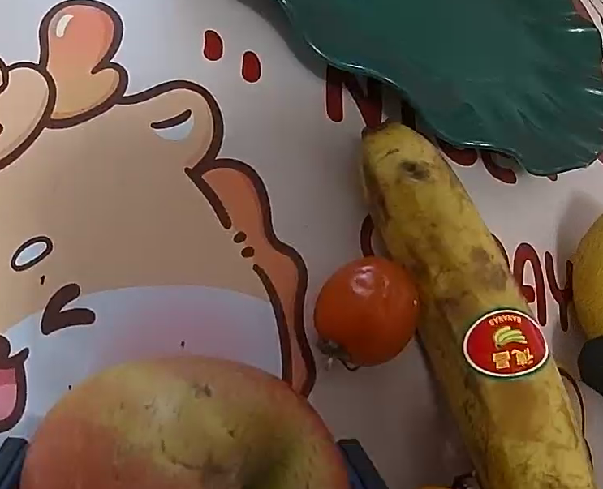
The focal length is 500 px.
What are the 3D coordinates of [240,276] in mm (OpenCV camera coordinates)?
(-17, 9, 139)

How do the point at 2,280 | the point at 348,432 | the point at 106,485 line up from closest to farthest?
1. the point at 106,485
2. the point at 2,280
3. the point at 348,432

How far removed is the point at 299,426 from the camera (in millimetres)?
88

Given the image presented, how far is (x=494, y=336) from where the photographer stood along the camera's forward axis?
0.13m

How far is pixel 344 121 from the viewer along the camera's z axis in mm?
171

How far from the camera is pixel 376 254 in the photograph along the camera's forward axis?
0.524 feet

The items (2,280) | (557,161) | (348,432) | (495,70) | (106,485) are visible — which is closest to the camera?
(106,485)

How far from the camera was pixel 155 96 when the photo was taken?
0.477 feet

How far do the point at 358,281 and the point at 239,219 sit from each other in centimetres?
3.9

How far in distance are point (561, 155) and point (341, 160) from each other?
98mm

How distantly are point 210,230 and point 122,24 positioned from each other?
0.258 feet

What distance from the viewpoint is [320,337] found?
0.13 metres

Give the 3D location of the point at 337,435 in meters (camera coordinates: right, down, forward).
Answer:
(0.012, 0.054, 0.137)

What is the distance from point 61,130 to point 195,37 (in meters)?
0.06

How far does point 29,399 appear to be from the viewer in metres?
0.11

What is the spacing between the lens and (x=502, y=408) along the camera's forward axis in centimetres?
11.8

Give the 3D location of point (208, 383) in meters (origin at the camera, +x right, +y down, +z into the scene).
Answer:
(-0.016, 0.024, 0.082)

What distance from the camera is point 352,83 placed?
0.18 m

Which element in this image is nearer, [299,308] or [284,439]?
[284,439]

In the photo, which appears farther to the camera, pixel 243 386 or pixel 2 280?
pixel 2 280

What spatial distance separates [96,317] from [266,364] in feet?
0.16

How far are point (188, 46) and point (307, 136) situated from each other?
50mm

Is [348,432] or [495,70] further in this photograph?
[495,70]
